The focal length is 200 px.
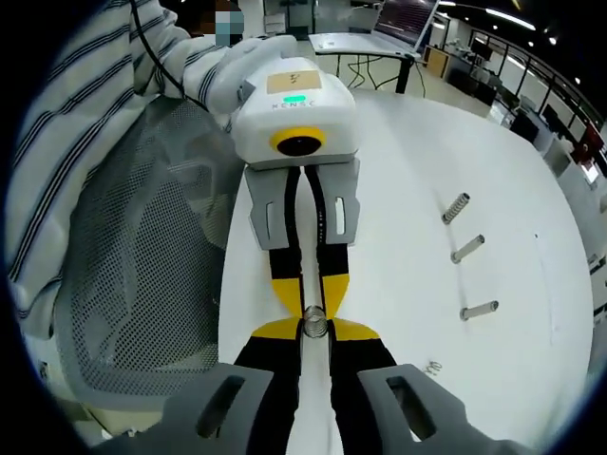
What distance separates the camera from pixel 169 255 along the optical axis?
19.4 cm

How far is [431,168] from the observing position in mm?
289

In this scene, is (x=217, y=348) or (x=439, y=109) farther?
(x=439, y=109)

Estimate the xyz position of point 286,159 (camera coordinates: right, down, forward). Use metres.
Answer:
(-0.011, -0.044, 0.123)

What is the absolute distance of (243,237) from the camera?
241mm

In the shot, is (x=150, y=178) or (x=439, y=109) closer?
(x=150, y=178)

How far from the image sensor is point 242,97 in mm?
88

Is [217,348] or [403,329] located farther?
[217,348]

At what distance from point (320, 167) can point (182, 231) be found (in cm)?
18.9

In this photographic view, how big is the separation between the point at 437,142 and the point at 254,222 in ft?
1.337

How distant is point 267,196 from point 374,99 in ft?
1.543

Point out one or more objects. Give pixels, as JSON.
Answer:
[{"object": "screen", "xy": [408, 16]}]

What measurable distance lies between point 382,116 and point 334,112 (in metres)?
0.391

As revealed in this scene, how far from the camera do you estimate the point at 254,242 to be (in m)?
0.238

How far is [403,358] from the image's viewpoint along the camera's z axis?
159 millimetres

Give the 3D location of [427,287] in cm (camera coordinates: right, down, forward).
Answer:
(14.5, 7.0, 19.5)

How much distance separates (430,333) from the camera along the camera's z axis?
0.551ft

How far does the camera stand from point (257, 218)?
0.474 ft
